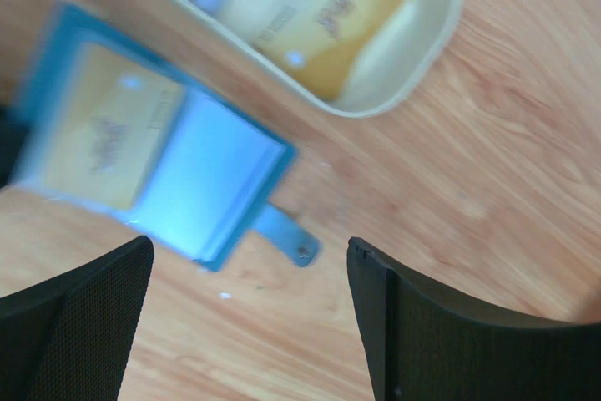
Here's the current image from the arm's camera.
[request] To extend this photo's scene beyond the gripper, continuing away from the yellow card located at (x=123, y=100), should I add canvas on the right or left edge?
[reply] right
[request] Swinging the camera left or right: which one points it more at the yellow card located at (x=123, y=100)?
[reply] left
